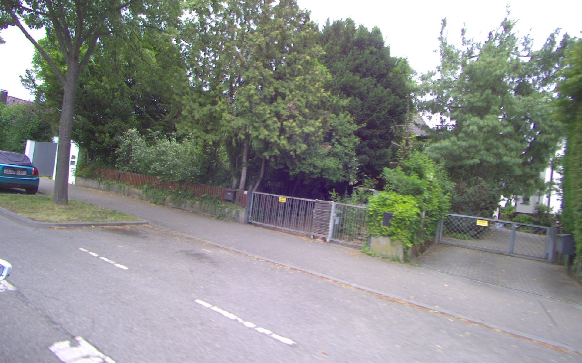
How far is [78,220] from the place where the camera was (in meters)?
7.18

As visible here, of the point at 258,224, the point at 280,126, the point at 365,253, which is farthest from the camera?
the point at 258,224

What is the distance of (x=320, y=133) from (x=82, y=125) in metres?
11.5

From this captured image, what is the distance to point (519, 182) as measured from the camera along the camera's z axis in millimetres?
14835

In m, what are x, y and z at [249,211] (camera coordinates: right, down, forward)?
(-1.48, 0.73, 10.23)

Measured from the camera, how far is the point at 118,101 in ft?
46.4

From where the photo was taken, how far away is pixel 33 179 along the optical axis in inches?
435

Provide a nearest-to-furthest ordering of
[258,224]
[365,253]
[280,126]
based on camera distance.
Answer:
[365,253], [280,126], [258,224]

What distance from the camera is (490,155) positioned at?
43.7 feet

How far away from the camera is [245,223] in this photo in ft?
33.5

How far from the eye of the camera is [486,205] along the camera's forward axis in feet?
45.3

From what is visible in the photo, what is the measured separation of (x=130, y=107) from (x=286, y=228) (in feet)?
36.3

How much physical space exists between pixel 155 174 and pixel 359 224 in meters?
8.95

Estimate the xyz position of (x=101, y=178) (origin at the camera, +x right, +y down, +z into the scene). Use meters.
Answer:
(-9.50, -0.52, 14.87)

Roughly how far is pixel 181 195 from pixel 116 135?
5.20m

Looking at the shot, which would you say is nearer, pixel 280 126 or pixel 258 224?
pixel 280 126

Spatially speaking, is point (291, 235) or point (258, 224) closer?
point (291, 235)

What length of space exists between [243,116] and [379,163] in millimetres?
9092

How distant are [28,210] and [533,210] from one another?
32.3 m

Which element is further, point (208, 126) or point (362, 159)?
point (362, 159)

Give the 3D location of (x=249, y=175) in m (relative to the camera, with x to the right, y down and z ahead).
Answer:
(-1.57, -0.51, 11.01)

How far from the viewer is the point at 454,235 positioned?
14.0 meters

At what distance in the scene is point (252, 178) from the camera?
10916mm
